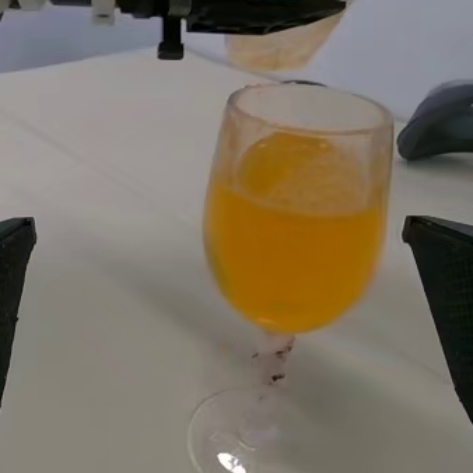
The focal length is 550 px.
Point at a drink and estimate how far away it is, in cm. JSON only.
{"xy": [298, 212], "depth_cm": 17.5}
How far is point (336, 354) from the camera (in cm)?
31.6
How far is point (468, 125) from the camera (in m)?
0.523
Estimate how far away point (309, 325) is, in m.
0.196
